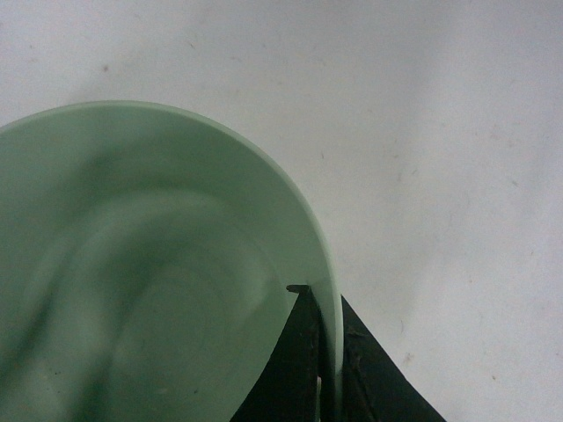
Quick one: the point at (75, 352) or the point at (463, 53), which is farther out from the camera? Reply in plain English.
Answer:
The point at (463, 53) is further away.
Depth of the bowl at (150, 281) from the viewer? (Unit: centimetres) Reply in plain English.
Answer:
About 12.0 centimetres.
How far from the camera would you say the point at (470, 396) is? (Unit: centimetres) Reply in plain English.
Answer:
Its depth is about 12.4 centimetres.
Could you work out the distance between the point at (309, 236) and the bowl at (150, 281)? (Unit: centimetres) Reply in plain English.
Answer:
My estimate is 6.0 centimetres.
